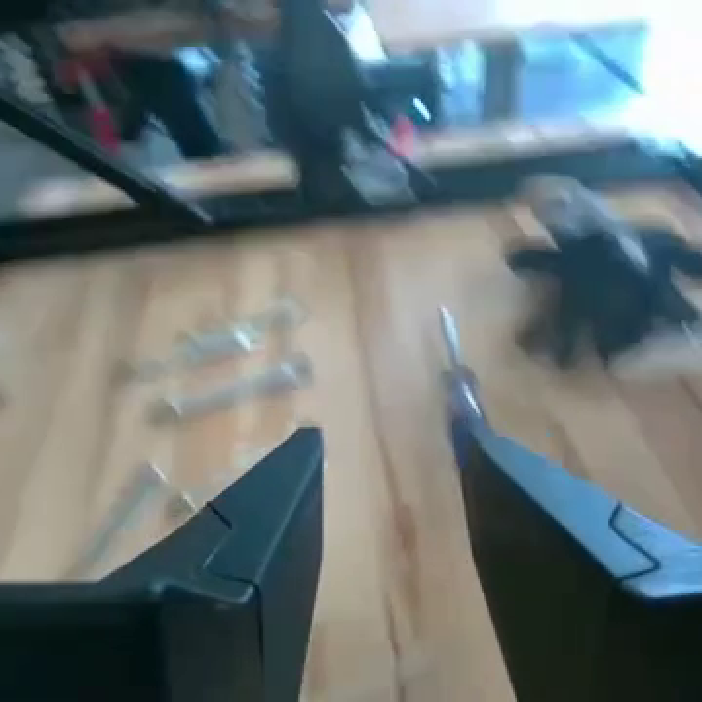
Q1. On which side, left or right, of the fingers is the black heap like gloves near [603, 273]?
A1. right

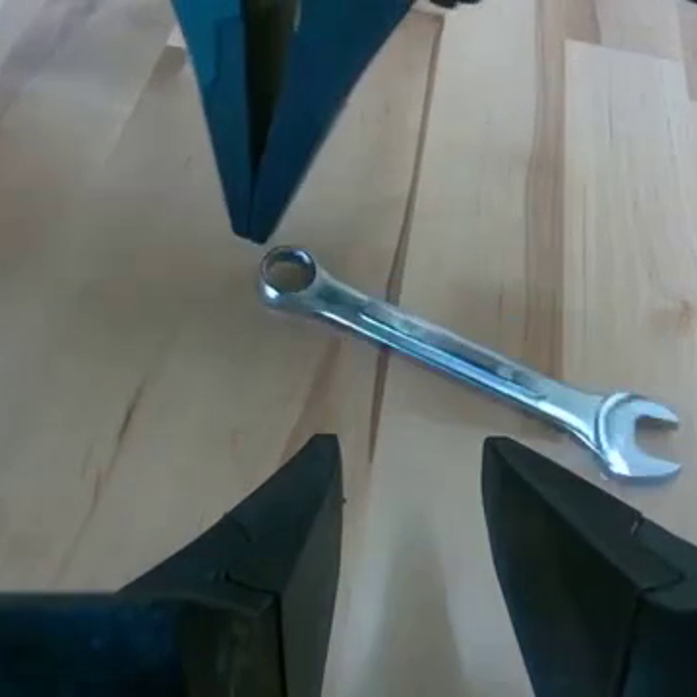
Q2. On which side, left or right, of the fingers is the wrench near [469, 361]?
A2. right

